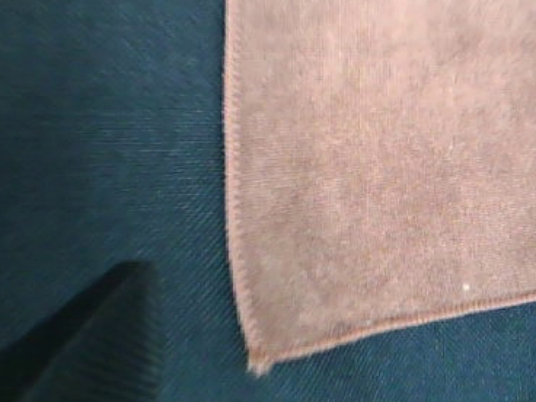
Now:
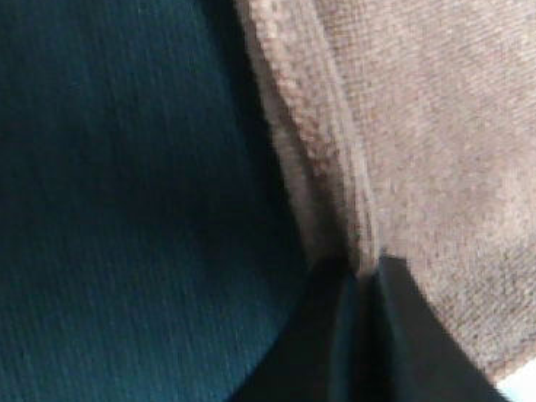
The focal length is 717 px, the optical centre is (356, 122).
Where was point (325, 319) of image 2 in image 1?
on the gripper
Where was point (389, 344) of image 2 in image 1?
on the gripper
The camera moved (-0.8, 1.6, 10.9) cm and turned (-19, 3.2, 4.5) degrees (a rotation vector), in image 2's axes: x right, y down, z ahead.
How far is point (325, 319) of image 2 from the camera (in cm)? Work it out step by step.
In image 1: it moves with the camera, so can't triangulate
Depth by eye ≈ 9.4 cm
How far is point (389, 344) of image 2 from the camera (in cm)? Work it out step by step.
In image 1: it moves with the camera, so can't triangulate
Depth by eye ≈ 8.9 cm
